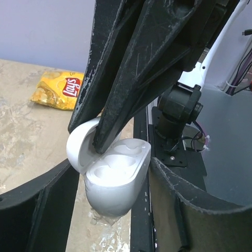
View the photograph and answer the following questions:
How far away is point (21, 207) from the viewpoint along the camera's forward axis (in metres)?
0.06

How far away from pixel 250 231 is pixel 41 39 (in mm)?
748

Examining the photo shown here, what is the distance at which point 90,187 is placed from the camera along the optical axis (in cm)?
9.1

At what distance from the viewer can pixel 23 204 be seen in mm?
66

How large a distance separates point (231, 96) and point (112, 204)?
737 mm

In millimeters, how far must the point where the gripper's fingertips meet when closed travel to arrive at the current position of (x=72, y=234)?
238

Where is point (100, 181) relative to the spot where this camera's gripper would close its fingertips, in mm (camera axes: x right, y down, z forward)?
(-2, -1, -56)

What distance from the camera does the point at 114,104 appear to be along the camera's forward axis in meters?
0.10

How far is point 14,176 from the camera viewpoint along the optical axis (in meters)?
0.37

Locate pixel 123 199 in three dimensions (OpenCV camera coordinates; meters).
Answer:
(-0.001, 0.034, 0.093)

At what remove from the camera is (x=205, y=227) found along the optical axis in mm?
48

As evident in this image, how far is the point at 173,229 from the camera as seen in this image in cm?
7.6

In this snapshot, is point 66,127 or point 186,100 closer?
point 186,100

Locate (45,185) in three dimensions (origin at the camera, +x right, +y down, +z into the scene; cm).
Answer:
(-3.5, 2.6, 8.8)

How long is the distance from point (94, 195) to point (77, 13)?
63.8 cm

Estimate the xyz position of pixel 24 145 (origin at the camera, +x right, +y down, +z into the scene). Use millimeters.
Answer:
(-213, 41, 427)

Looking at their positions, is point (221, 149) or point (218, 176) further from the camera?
point (221, 149)

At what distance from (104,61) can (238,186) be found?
452 millimetres

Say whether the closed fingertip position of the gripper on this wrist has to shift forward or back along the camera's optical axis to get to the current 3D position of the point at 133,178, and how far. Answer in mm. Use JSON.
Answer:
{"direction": "back", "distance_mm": 50}

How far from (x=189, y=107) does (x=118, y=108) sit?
0.32 meters

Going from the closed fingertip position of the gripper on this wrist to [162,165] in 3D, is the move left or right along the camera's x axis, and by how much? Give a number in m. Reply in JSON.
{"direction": "right", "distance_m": 0.031}

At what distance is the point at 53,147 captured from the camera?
0.44 metres

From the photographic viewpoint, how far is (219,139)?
0.54m

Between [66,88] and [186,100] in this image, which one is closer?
[186,100]

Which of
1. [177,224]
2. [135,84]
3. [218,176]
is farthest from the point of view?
[218,176]

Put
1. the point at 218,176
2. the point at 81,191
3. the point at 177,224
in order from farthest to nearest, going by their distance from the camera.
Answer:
the point at 218,176 → the point at 81,191 → the point at 177,224

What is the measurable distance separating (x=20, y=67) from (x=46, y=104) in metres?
0.23
